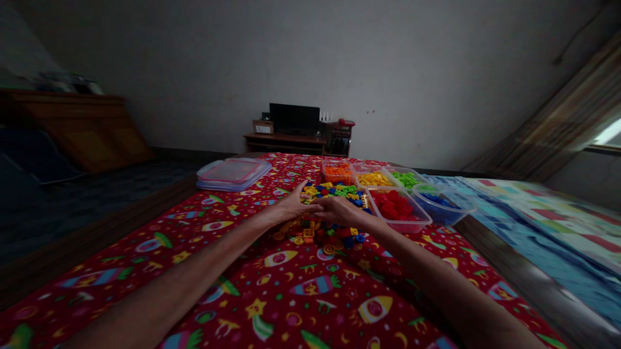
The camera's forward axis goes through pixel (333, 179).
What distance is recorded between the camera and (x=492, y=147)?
1.99 metres

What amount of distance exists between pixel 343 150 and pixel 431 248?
4.700ft

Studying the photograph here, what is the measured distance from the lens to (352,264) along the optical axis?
0.27m

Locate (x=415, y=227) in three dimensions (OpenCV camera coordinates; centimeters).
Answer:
(19.2, 15.0, 35.9)

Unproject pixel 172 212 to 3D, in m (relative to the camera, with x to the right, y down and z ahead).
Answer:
(-0.380, 0.104, 0.358)

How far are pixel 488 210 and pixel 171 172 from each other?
3.00 meters

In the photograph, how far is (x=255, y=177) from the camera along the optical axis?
50.1 cm

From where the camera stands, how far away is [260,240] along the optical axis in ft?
0.99

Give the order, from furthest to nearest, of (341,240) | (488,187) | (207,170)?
(488,187), (207,170), (341,240)

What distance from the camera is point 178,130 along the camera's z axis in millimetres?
1662

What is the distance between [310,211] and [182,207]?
1.102 feet

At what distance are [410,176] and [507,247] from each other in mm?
377

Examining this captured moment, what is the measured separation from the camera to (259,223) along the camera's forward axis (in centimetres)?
23.3

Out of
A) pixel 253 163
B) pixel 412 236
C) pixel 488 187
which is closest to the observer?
pixel 412 236

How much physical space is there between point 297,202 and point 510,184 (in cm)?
215.1

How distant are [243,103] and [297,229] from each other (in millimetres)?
2026

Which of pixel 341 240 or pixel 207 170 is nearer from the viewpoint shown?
pixel 341 240

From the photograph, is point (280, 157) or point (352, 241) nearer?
point (352, 241)

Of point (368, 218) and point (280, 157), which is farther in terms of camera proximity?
point (280, 157)

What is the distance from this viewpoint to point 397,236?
9.31 inches

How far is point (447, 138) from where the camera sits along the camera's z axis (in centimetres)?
199.5

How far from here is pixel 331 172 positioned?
1.700 feet

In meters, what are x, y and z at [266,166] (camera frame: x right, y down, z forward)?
(-0.255, -0.062, 0.578)
